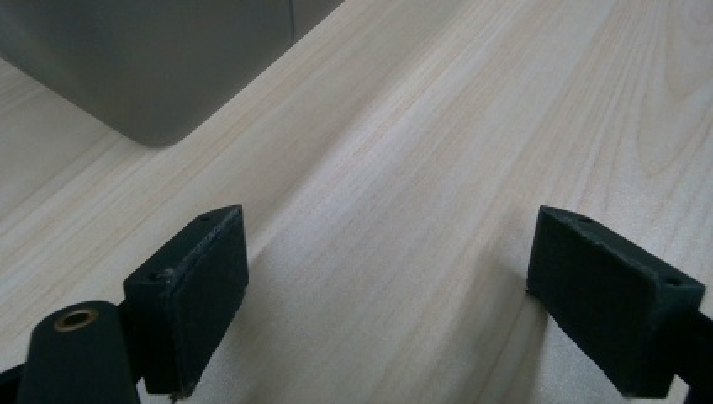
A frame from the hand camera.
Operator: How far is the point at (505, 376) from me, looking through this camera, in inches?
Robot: Estimated at 4 in.
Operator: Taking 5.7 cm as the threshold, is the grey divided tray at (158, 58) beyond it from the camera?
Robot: Yes
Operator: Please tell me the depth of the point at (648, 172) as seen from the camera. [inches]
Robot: Looks like 5 in.
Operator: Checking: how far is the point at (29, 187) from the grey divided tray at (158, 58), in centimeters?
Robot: My estimate is 6 cm.
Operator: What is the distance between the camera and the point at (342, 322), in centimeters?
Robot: About 10 cm.
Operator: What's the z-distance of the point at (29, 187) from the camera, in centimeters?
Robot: Its depth is about 12 cm.
